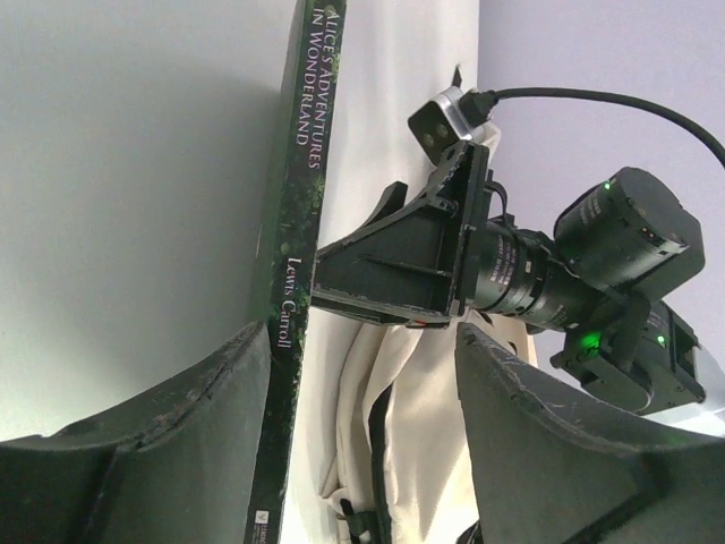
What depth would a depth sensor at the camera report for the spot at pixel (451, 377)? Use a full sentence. The depth at the spot at pixel (451, 377) is 18.6 inches.
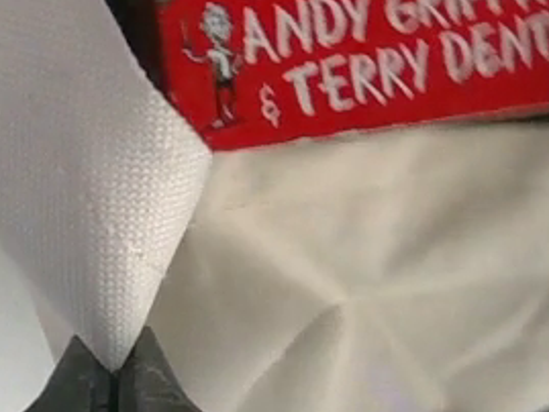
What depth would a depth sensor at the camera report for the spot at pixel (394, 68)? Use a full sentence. The depth at the spot at pixel (394, 68) is 10.2 inches.
